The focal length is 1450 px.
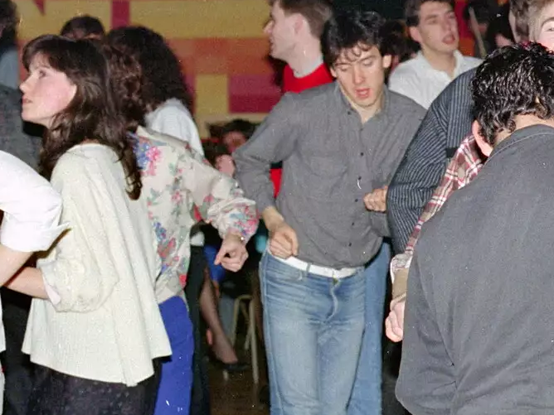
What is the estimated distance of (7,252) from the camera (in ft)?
10.1

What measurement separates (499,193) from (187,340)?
1.92 metres

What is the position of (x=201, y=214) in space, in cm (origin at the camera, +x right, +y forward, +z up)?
(-21, 402, -2)

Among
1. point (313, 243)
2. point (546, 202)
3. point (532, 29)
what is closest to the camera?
point (546, 202)

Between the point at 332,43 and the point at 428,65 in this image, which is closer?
the point at 332,43

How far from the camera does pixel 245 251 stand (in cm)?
386

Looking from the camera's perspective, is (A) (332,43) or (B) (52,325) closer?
(B) (52,325)

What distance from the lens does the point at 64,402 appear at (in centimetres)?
346

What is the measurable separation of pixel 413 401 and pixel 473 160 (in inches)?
27.1

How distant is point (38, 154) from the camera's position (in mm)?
3900

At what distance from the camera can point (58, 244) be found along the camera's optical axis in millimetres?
3379

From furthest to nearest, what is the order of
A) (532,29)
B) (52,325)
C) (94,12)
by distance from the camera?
(94,12), (52,325), (532,29)

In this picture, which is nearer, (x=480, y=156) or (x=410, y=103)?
(x=480, y=156)

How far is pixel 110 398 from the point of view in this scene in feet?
11.4

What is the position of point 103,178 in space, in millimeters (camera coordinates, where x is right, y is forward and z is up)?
(-408, 3438, 68)

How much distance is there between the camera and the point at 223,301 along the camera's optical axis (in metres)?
8.18

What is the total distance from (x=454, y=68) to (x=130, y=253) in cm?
265

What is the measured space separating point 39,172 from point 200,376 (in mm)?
1595

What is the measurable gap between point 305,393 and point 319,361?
13 centimetres

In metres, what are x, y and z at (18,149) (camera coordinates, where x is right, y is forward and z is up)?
(-0.77, 4.35, 0.17)

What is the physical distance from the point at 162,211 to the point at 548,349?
182cm

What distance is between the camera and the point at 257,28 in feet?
31.5

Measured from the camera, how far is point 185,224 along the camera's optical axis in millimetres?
3957
